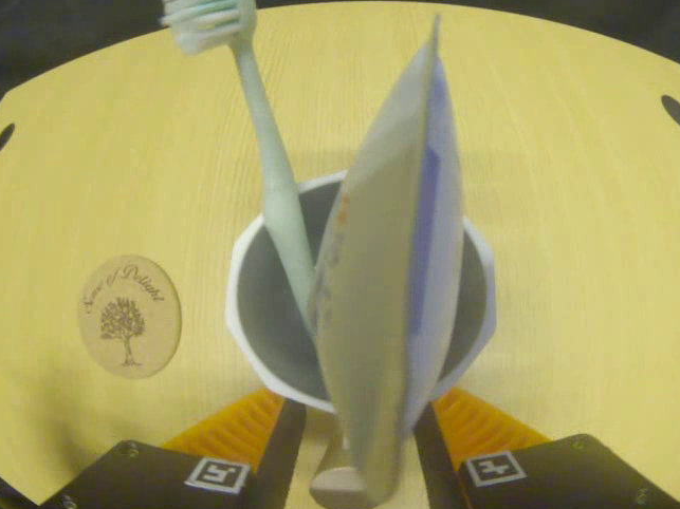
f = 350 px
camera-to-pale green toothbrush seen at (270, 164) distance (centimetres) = 9.7
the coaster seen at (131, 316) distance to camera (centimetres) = 19.1
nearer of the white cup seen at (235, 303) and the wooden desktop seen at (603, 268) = white cup
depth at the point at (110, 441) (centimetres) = 17.1
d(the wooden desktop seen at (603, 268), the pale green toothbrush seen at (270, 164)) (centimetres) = 21.6
